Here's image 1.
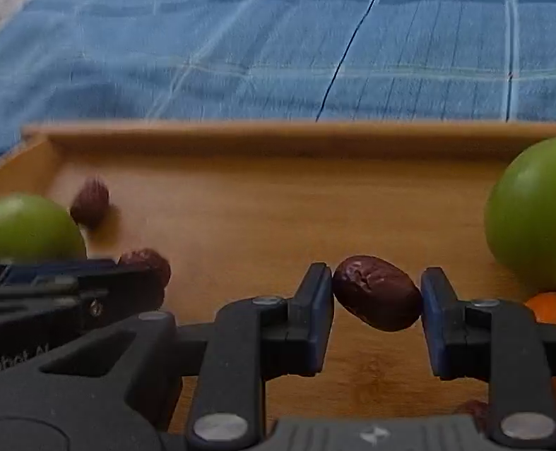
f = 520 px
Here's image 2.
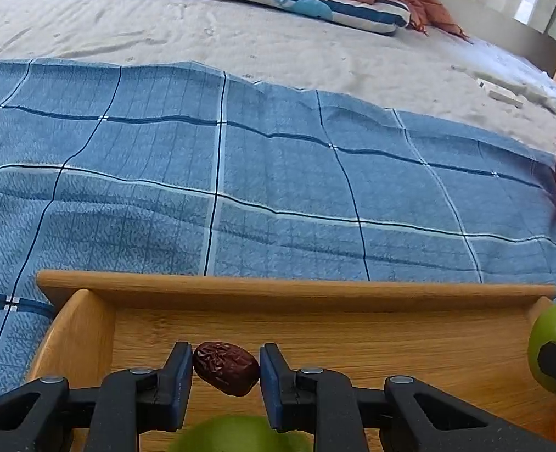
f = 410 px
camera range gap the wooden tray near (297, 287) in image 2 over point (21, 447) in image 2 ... 16.7 cm
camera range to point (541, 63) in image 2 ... 146.5 cm
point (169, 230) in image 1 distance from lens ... 26.1 cm
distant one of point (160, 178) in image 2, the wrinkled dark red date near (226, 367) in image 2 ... point (160, 178) in image 2
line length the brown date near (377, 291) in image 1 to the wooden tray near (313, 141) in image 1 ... 15.0 cm
